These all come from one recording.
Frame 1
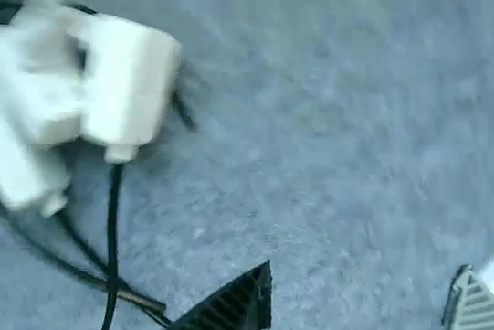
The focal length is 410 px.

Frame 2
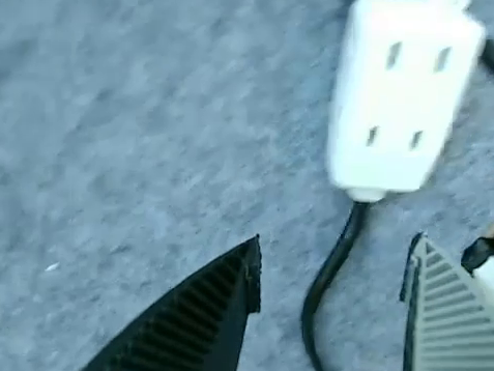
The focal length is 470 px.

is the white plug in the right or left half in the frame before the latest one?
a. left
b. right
a. left
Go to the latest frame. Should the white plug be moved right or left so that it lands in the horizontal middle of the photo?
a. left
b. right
a. left
